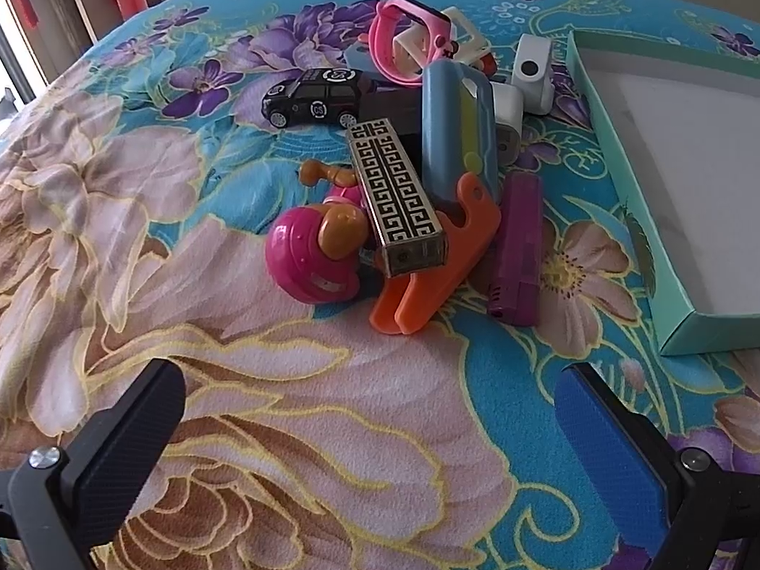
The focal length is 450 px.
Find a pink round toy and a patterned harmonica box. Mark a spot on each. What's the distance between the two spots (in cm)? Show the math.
Pink round toy: pixel (312, 255), depth ≈ 16.0 cm
Patterned harmonica box: pixel (395, 193), depth ≈ 15.5 cm
Gap across the image ≈ 3.7 cm
Depth gap = 16.0 − 15.5 = 0.5 cm
Straight-line distance = √(gap across the image² + depth gap²) = √(3.7² + 0.5²) = 3.7 cm
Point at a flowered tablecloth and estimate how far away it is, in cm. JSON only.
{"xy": [243, 447], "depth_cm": 14.5}
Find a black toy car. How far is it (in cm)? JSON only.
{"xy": [315, 99], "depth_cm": 25.4}
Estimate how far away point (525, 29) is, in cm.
33.0
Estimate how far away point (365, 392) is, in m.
0.15
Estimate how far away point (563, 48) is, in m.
0.31
